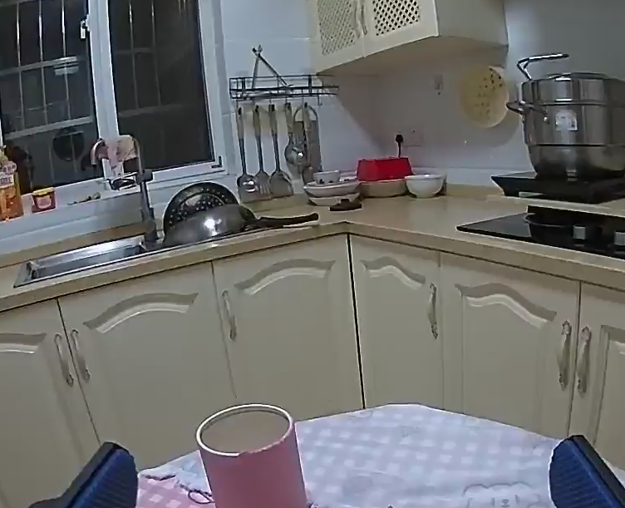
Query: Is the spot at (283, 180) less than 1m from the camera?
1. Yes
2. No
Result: 2
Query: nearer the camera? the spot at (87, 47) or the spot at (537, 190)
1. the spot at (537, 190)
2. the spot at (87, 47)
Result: 1
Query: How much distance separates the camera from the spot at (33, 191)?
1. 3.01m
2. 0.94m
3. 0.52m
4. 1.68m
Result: 4
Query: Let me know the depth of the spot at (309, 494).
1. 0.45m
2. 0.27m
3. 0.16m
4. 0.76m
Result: 1
